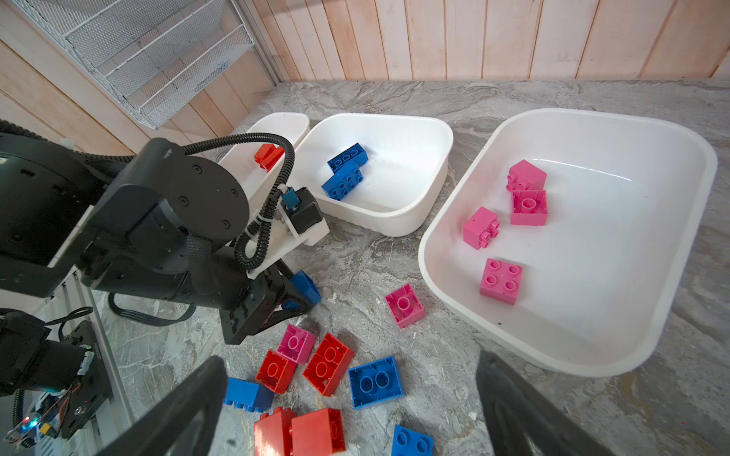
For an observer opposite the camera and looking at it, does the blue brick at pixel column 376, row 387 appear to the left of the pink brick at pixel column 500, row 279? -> no
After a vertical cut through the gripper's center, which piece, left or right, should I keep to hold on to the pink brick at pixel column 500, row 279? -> right
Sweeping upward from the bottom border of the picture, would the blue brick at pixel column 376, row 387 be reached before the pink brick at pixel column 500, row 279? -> yes
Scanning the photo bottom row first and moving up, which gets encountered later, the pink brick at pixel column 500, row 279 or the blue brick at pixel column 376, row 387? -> the pink brick
